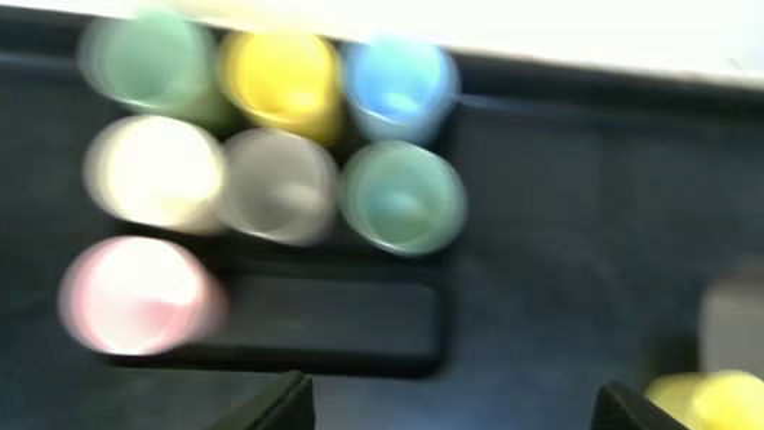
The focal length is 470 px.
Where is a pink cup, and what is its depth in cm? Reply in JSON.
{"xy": [141, 297], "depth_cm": 31.2}
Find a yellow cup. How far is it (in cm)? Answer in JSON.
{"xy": [281, 66], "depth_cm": 34.6}
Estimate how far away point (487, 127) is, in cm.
44.3
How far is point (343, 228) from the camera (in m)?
0.407
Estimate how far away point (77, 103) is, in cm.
39.6
